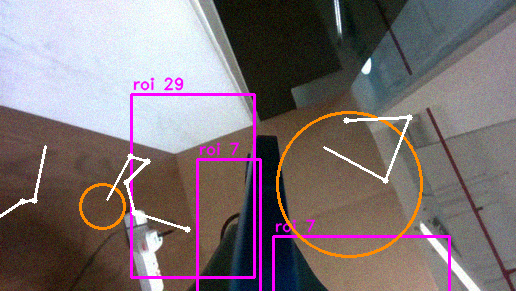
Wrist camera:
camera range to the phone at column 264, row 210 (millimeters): 74
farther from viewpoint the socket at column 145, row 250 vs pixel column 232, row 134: pixel column 232, row 134
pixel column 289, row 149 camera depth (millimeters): 1017
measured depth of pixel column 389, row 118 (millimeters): 2780
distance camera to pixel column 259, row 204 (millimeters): 77
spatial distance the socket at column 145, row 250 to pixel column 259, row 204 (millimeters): 636
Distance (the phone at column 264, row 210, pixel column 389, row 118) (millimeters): 3052
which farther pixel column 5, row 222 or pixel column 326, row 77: pixel column 326, row 77
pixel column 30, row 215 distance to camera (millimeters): 409
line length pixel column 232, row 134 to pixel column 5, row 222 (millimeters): 751
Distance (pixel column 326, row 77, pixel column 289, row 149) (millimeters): 309
